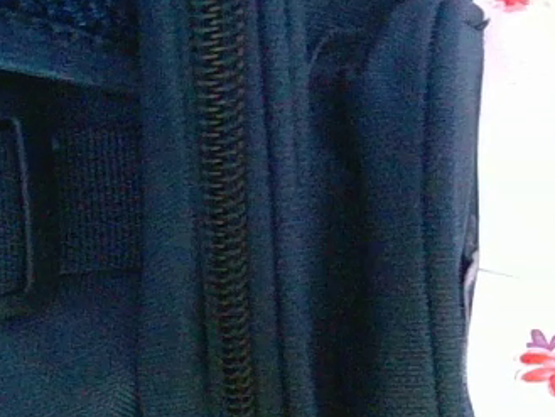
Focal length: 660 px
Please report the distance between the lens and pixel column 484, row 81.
Looks like 59.0 cm.
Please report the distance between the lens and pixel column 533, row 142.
Looks like 64.4 cm.
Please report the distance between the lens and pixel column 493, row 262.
Looks like 87.0 cm.
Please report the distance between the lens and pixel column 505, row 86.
Looks like 59.1 cm.
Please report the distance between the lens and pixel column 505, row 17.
Looks like 53.0 cm.
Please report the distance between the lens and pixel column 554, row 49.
Looks like 54.1 cm.
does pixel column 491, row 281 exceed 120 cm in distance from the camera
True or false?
False
